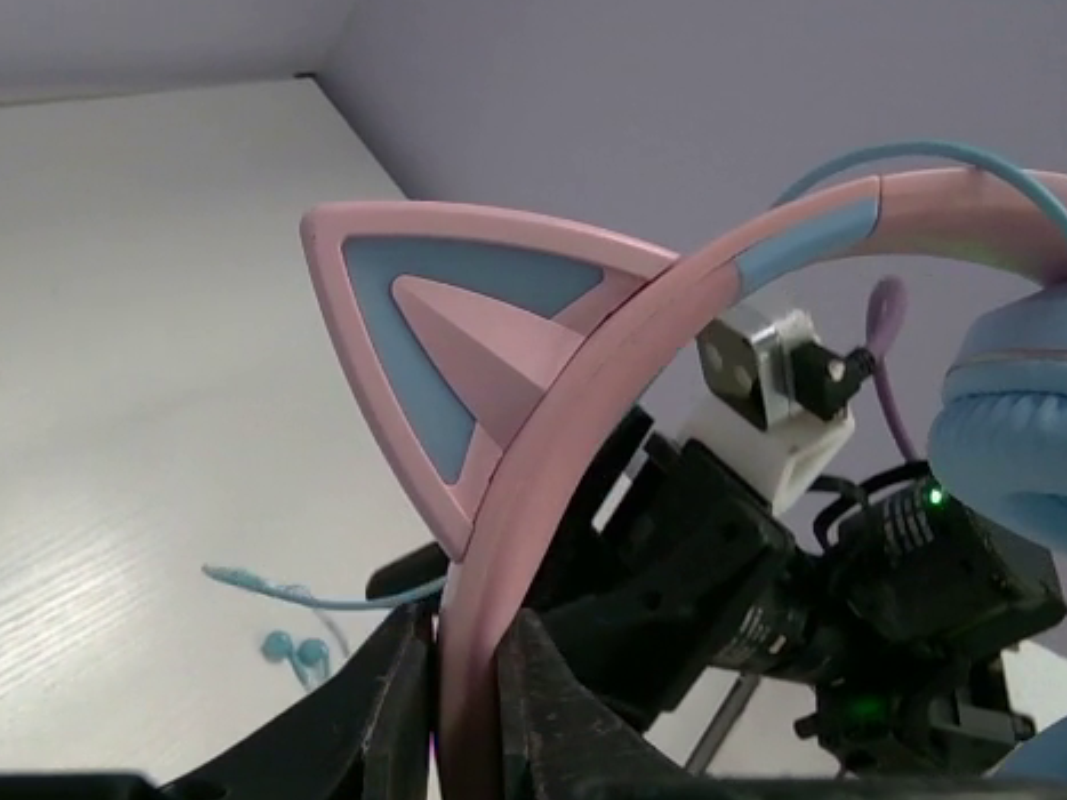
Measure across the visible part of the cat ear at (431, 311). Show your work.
True size ≈ 4.1 cm
Endpoints: (304, 219), (543, 392)
Size in pixels = √((543 - 304)² + (392 - 219)²) = 295 px
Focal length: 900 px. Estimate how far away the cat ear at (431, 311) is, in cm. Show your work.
Depth = focal length · true size / size in pixels = 900 · 4.1 / 295 = 12.5 cm
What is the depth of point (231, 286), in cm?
67.5
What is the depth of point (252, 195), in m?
0.738
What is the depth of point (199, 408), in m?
0.606
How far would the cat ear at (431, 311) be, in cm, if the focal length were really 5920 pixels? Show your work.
Depth = focal length · true size / size in pixels = 5920 · 4.1 / 295 = 82.3 cm
